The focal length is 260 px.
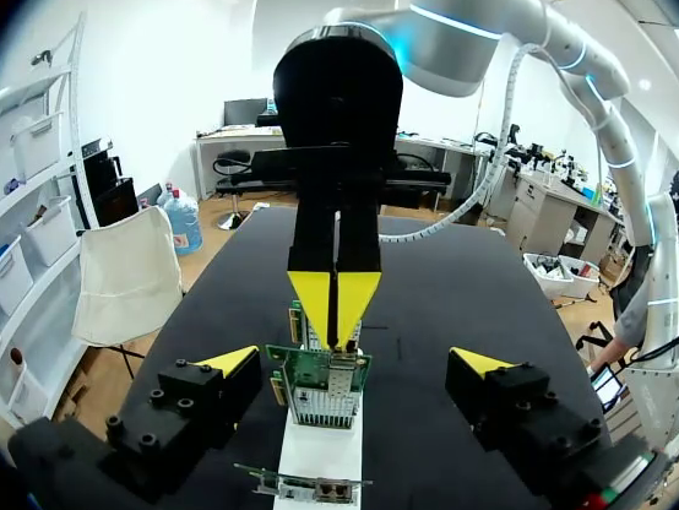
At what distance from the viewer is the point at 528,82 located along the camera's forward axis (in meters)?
1.87

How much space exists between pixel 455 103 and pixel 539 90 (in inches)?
46.37

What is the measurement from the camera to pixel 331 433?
21.7 cm

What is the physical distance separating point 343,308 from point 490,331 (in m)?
0.34

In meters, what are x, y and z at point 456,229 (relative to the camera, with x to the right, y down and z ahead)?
(0.307, -0.067, 0.627)

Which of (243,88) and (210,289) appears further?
(243,88)

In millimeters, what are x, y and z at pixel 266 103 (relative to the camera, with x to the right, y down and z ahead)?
(-869, -1758, 2550)

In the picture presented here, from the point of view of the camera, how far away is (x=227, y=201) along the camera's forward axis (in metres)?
2.60

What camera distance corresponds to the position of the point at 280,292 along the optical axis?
403 millimetres

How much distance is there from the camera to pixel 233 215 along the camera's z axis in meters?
2.23

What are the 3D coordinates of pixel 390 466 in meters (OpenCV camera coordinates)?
(0.048, 0.213, 0.191)

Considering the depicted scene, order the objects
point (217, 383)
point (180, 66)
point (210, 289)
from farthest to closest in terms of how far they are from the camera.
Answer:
point (180, 66), point (210, 289), point (217, 383)

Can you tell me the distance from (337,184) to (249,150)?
10.055 ft

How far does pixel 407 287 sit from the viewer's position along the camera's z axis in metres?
0.43

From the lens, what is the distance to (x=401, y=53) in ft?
0.64

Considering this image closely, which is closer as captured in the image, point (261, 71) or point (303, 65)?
point (303, 65)

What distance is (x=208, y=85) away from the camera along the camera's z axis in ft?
7.09

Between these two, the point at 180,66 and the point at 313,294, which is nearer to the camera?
the point at 313,294

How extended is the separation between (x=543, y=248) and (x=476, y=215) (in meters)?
0.75

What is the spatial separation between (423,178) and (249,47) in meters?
3.42

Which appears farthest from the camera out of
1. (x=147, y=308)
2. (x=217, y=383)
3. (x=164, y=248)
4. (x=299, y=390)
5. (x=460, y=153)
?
(x=460, y=153)

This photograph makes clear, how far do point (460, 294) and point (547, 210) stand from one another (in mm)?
1639

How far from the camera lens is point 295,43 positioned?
0.09 metres
